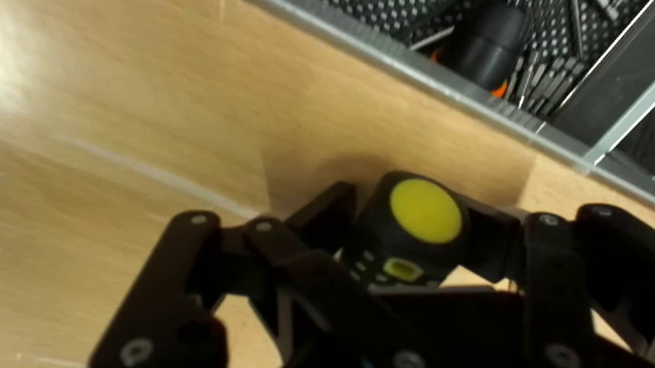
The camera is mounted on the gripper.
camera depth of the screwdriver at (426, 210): 139 mm
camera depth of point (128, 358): 77 mm
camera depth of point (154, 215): 161 mm
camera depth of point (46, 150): 143 mm
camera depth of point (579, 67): 311 mm
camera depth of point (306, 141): 145 mm
